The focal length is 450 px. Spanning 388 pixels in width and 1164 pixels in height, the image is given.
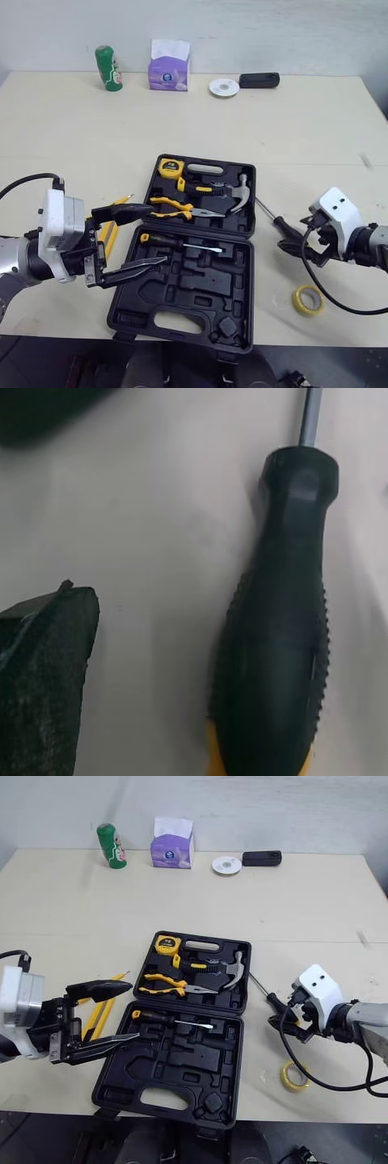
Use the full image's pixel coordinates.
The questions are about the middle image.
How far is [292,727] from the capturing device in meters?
0.088

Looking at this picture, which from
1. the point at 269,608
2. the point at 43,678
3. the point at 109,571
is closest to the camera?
the point at 43,678

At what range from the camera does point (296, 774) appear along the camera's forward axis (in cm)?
8.9

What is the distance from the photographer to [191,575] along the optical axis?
11.8 cm

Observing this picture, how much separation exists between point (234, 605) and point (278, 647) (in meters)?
0.017

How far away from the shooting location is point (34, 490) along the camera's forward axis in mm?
127

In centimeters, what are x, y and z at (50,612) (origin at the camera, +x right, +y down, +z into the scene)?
(-2.4, 0.5, 7.6)

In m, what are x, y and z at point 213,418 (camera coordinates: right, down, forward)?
(0.006, -0.048, 0.128)

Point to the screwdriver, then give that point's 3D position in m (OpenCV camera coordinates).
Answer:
(275, 654), at (0.016, 0.014, 0.091)

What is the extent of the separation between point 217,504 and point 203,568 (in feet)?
0.061

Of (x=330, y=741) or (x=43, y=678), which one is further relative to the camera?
(x=330, y=741)

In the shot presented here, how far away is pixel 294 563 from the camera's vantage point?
10.1 cm

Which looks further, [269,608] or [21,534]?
[21,534]

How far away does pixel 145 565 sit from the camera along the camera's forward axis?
0.392 feet

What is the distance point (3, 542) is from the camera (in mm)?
124

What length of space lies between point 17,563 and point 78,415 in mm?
46

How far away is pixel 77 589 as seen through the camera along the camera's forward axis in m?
0.094

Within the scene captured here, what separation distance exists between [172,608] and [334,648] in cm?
4.2
